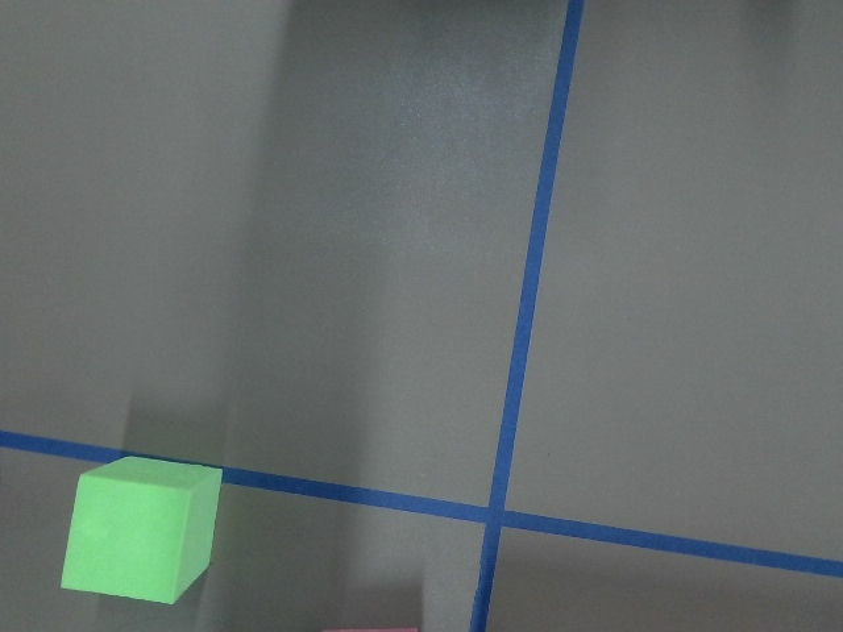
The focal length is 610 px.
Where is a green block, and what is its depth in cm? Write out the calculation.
Location: (145, 512)
Opposite edges: (73, 517), (213, 538)
Apparent size = √((213 − 73)² + (538 − 517)²) = 142 px
Real size ≈ 8.2 cm
Depth = focal length × real size ÷ apparent size = 610 × 8.2 ÷ 142 = 35.2 cm
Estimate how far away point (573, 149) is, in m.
0.40
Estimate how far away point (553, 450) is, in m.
0.39
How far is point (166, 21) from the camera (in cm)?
40.1
